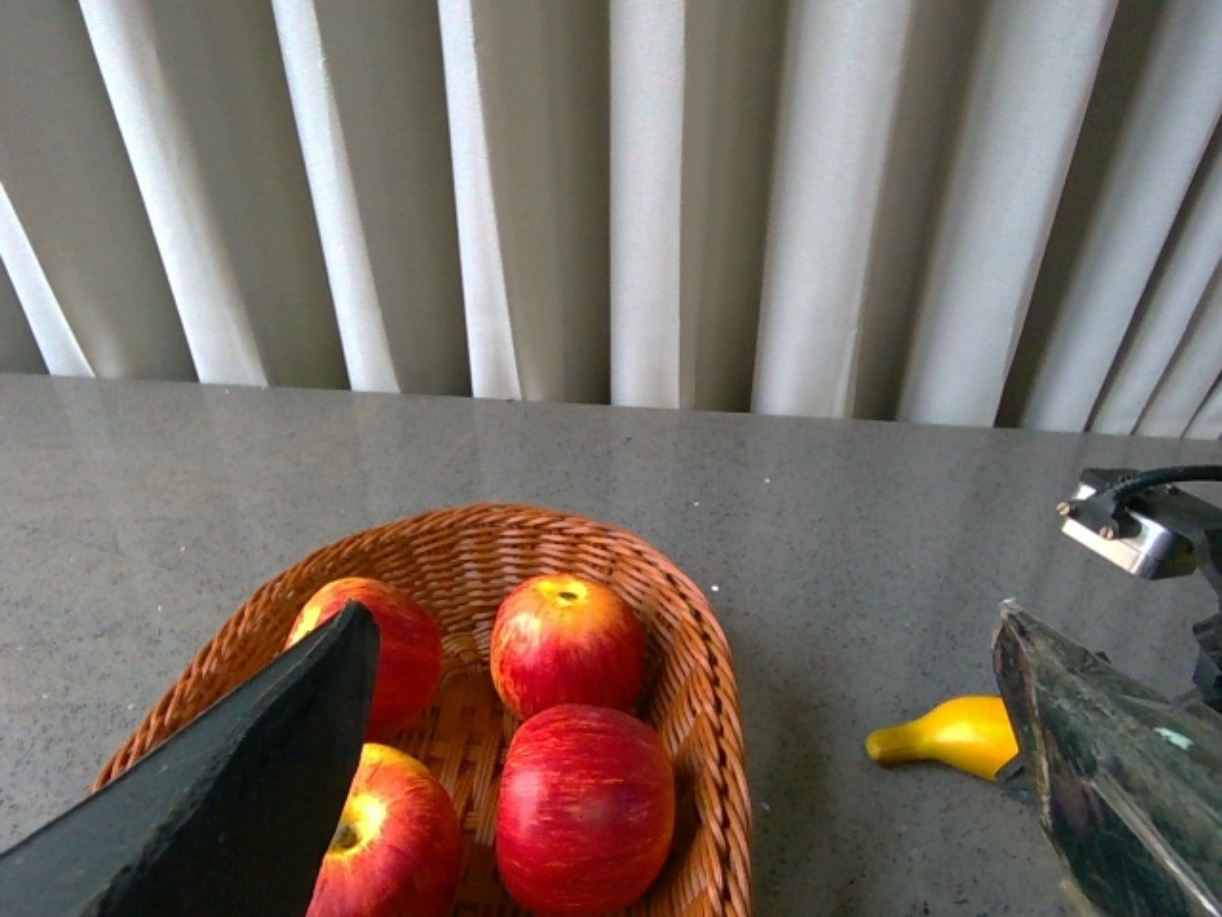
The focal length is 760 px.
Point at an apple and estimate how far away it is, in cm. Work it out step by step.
Pixel: (587, 778)
Edges: (499, 805), (673, 816)
Size in the image = √((673 - 499)² + (816 - 805)²) = 174 px
Physical size ≈ 6.1 cm
Distance from the camera = focal length · physical size / size in the image = 760 · 6.1 / 174 = 26.6 cm
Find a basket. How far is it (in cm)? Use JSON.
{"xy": [464, 554], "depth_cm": 43.1}
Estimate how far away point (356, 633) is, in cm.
9.3
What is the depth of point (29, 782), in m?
0.365
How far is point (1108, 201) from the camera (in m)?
0.574
